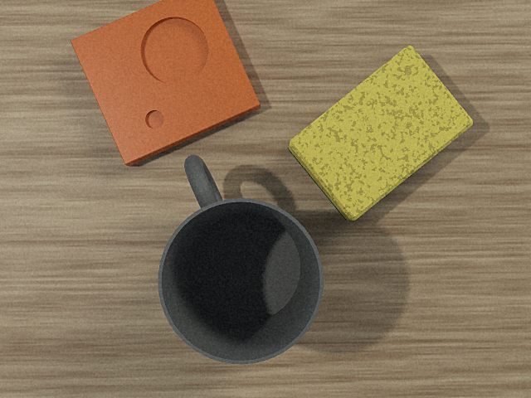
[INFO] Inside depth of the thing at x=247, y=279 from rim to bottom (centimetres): 9.7
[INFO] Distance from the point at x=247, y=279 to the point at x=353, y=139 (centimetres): 10.9
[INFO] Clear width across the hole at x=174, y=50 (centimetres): 4.2
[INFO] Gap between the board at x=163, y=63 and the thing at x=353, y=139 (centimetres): 3.0
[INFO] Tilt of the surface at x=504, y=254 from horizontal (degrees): 0
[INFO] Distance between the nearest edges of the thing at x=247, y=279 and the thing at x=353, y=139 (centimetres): 3.0
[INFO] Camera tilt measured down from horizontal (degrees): 89
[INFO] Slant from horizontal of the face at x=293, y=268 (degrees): 0
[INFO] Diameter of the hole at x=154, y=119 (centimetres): 1.2
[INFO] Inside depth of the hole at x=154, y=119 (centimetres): 0.3
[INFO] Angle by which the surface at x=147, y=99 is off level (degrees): 0
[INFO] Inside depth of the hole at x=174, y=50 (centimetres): 0.4
